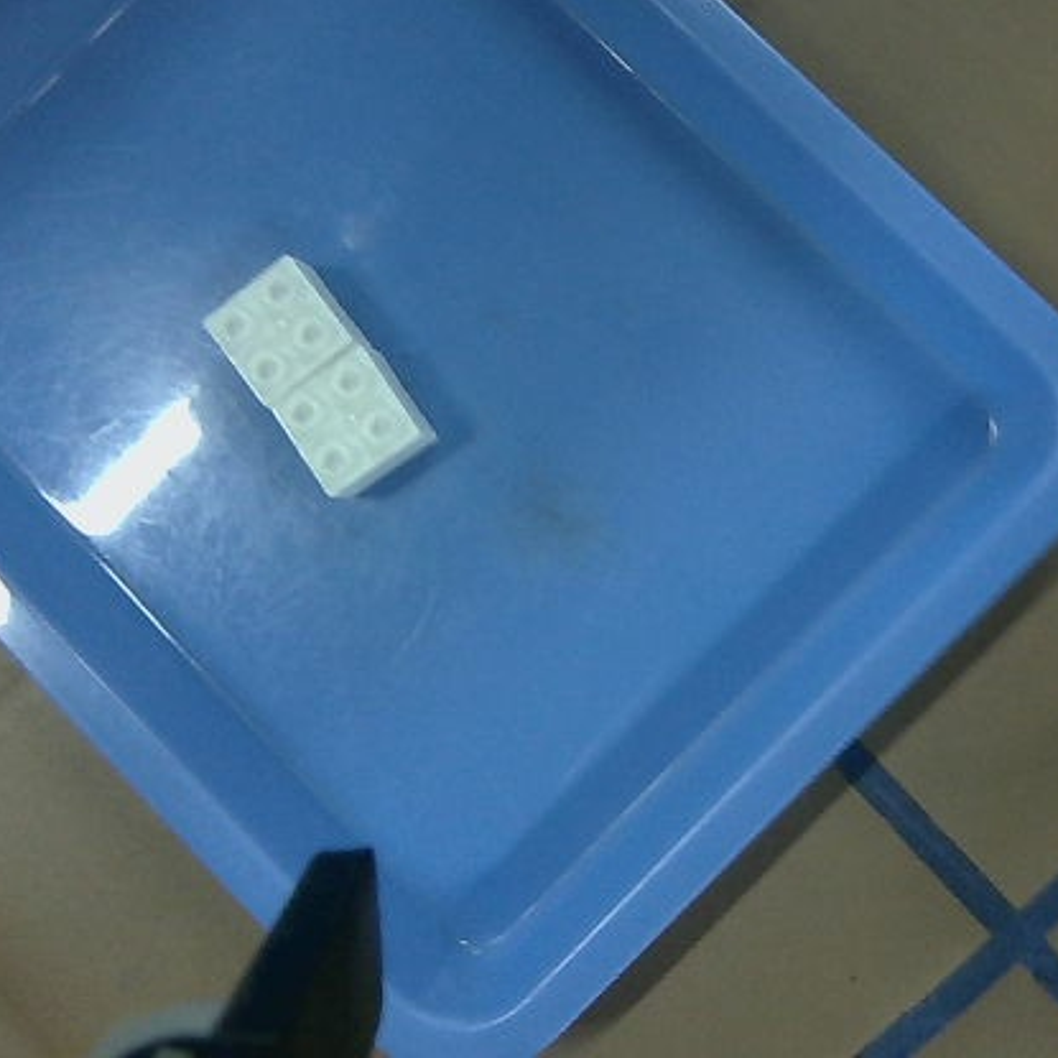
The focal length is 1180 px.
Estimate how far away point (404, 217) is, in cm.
35.7
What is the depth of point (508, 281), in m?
0.353
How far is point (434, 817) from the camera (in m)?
0.344
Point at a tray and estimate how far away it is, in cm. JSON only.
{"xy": [760, 421], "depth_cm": 34.4}
